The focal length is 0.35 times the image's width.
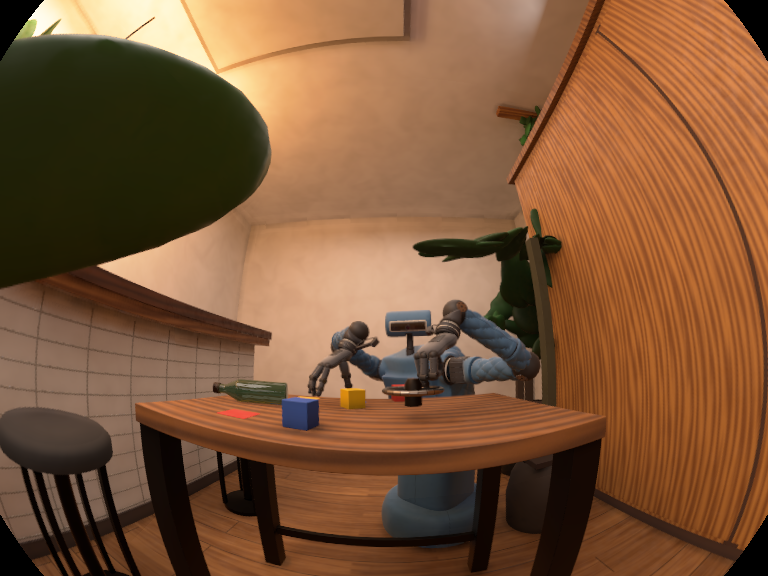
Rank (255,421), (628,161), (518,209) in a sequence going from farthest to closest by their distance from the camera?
1. (518,209)
2. (628,161)
3. (255,421)

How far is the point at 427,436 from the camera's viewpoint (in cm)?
39.8

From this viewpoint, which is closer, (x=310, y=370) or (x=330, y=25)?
(x=330, y=25)

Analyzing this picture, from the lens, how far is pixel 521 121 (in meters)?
1.983

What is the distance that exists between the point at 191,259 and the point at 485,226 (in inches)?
163.73

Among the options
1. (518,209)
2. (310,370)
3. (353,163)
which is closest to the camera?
(353,163)

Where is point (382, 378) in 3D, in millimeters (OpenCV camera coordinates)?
(-7, 430, 1227)

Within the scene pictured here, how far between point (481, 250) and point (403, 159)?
1754mm

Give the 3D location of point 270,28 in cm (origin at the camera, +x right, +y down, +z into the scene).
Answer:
(-81.4, -186.1, 115.4)

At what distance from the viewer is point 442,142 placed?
2.510 m

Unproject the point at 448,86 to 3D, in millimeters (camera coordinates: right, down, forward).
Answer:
(556, -1738, 1817)

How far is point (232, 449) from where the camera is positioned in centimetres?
32.8

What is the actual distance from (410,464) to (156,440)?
497 mm

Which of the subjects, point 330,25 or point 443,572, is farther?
point 330,25

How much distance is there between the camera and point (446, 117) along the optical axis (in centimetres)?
217.2

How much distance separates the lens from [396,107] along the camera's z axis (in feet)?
6.837

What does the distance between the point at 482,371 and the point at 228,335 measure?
160.1cm

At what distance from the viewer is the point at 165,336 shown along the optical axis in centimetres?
110.5

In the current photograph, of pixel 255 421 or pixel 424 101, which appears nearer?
pixel 255 421

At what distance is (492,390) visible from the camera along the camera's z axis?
10.725ft

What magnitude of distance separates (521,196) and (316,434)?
7.867ft

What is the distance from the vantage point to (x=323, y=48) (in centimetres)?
144.7

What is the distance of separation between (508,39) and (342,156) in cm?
208.4
